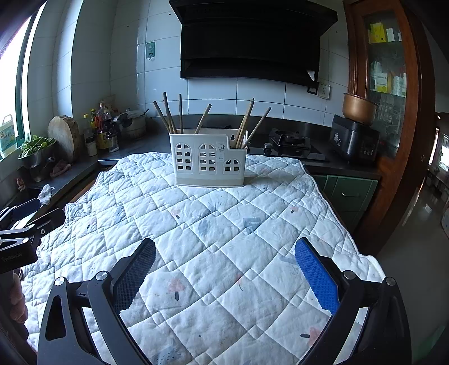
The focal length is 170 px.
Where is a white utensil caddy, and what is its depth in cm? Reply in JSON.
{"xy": [204, 161], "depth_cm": 43.1}
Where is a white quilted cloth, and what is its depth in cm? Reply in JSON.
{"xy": [225, 293], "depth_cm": 21.5}
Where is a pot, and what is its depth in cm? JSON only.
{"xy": [359, 109], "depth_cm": 62.3}
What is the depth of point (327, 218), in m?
0.35
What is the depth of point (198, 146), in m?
0.40
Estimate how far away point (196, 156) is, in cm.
41.8
